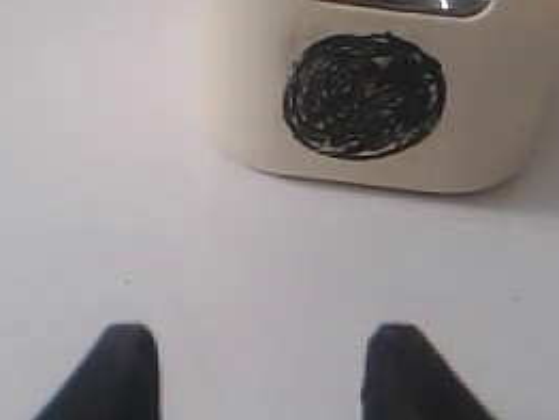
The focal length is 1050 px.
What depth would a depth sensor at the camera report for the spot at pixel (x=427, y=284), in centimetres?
Its depth is about 42.8 cm.
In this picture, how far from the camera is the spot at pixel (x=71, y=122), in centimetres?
49.8 cm or so.
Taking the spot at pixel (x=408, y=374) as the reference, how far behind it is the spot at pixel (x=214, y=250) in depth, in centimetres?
It's 32.6 cm farther away.
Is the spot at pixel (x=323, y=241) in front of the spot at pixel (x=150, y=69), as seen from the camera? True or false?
true
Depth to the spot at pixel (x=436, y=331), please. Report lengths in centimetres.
About 40.6 cm.
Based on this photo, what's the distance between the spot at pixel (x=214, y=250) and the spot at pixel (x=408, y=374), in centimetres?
Straight line: 32.8 cm.
